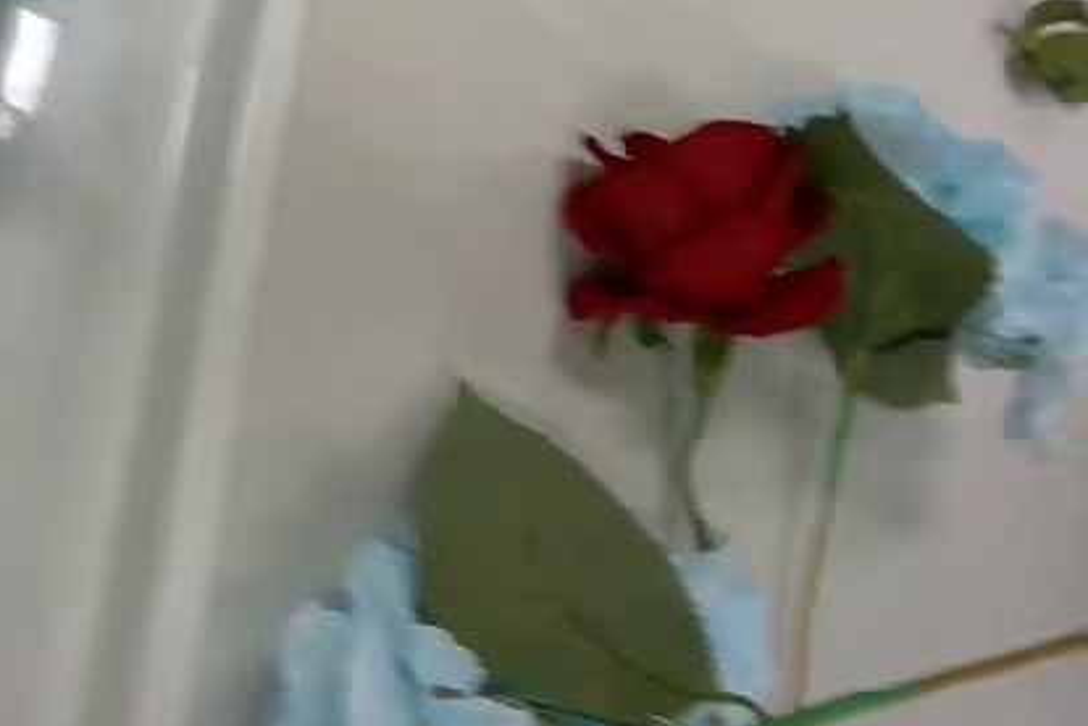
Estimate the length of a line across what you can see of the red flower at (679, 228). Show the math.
Physical size ≈ 8.2 cm
Opposite edges: (571, 228), (818, 228)
Apparent size = 818 − 571 = 247 px
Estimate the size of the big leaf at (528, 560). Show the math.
Physical size ≈ 9.4 cm
Opposite edges: (424, 466), (685, 703)
Apparent size = √((685 − 424)² + (703 − 466)²) = 353 px
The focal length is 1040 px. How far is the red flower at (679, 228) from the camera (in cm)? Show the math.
Distance from the camera = focal length × physical size / apparent size = 1040 × 8.2 / 247 = 34.5 cm
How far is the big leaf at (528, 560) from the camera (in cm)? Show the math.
Distance from the camera = focal length × physical size / apparent size = 1040 × 9.4 / 353 = 27.7 cm
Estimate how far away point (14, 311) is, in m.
0.255
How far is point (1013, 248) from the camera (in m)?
0.382
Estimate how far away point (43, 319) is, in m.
0.258
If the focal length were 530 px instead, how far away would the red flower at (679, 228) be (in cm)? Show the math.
Distance from the camera = focal length × physical size / apparent size = 530 × 8.2 / 247 = 17.6 cm
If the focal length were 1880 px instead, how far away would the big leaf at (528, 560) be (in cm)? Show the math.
Distance from the camera = focal length × physical size / apparent size = 1880 × 9.4 / 353 = 50.1 cm
